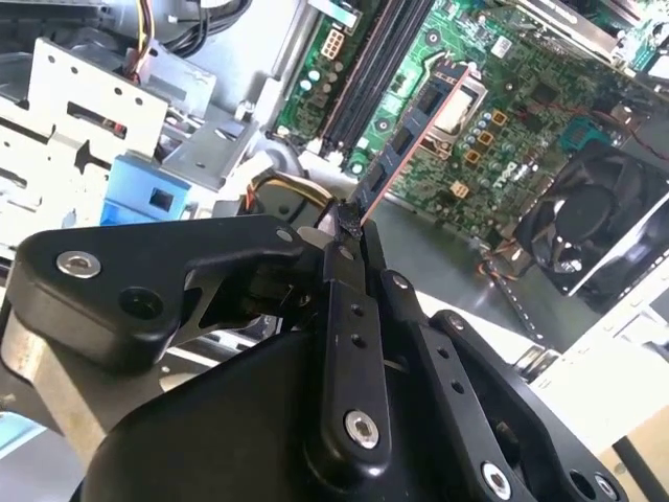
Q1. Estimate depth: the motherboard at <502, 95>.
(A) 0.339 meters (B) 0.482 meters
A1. A

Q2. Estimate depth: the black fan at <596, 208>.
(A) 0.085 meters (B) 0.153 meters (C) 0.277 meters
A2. C

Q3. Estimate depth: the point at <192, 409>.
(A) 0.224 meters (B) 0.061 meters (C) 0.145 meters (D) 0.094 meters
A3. B

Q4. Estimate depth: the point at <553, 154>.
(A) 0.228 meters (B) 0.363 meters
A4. B

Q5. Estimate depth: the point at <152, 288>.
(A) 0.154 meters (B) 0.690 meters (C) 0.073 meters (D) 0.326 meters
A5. C

